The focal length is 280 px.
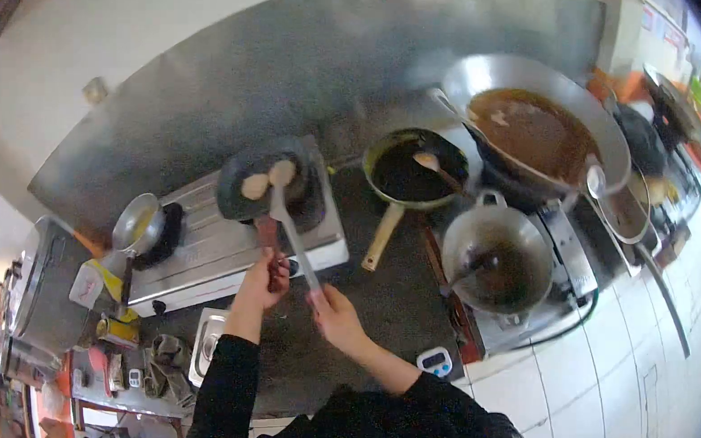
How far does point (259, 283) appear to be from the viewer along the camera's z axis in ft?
1.41

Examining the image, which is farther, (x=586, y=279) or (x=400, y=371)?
(x=586, y=279)

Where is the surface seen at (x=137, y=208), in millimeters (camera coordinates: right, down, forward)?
(-646, -44, 657)

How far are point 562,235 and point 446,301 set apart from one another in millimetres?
353

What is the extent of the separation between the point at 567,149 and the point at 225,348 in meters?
0.96

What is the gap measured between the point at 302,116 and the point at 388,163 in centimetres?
28.3

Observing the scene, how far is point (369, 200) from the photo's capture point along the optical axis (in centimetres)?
67.6

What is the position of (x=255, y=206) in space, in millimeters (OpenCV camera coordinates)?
(-217, -31, 609)

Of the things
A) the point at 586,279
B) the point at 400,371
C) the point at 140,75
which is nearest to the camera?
the point at 400,371

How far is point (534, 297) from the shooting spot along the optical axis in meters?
0.51

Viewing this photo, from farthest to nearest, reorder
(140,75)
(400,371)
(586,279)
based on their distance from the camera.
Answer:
(140,75) > (586,279) > (400,371)

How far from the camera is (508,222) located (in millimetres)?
578

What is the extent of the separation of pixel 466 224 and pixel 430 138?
12.03 inches

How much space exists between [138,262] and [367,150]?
757mm

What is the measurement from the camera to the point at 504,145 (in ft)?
1.86

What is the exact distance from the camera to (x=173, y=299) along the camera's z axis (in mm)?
624

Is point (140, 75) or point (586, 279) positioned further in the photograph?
point (140, 75)

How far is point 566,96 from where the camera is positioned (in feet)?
2.22

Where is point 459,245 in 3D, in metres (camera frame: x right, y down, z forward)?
(0.238, 0.056, 0.568)

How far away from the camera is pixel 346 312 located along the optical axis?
1.297ft

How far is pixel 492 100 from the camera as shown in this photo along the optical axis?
616 millimetres

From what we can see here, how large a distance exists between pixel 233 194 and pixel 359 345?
45.1 cm
